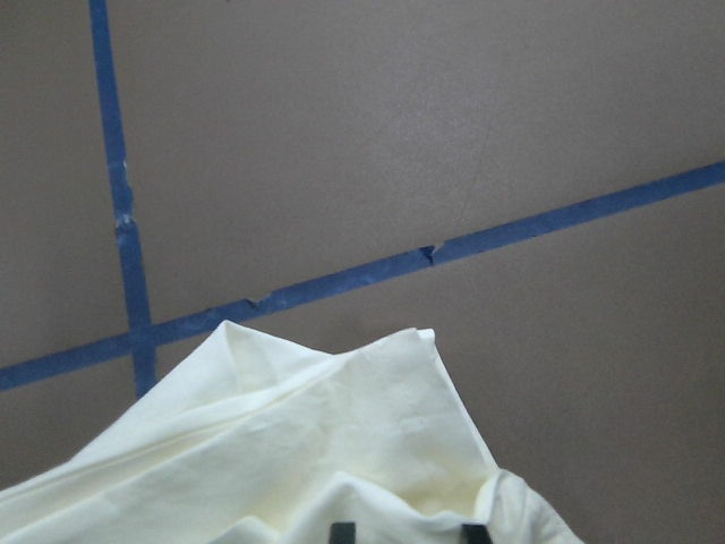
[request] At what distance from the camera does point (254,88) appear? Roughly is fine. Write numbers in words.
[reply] twenty-seven centimetres
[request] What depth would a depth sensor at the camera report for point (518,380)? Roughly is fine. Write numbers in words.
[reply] twenty-one centimetres
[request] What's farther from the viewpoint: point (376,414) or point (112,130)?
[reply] point (112,130)
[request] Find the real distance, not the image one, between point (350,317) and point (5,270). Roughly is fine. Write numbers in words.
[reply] sixteen centimetres
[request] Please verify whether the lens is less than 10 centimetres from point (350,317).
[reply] no
